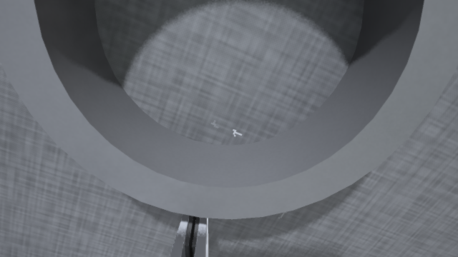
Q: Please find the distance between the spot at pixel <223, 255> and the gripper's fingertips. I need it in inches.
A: 1.1 inches
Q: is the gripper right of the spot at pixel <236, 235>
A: No
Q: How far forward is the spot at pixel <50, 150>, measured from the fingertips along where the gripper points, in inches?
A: 0.3 inches
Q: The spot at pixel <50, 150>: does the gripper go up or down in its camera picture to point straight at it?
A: Up
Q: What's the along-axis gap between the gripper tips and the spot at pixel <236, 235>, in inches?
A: 0.3 inches
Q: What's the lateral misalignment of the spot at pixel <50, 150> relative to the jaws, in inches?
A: 2.0 inches left
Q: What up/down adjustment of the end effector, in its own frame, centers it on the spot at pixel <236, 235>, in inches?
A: 0.6 inches down
